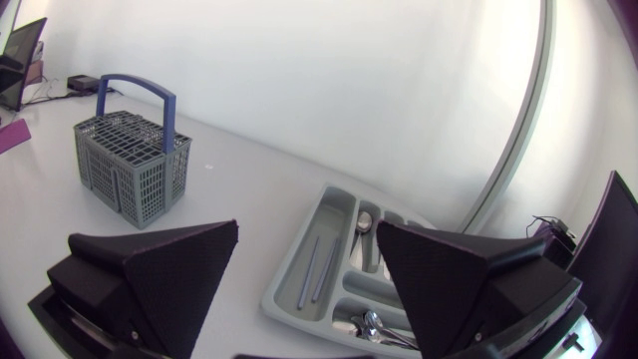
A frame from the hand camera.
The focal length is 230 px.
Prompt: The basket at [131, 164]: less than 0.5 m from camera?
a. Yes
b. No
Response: a

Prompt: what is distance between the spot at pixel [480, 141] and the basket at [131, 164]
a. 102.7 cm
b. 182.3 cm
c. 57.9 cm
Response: a

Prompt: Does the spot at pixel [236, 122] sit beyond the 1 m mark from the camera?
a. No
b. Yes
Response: a

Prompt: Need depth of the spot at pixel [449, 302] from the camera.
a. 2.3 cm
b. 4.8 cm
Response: b

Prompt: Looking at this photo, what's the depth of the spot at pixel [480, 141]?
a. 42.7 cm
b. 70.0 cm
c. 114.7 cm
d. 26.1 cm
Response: b

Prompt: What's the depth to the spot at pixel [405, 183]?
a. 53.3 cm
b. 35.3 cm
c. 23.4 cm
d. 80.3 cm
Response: d

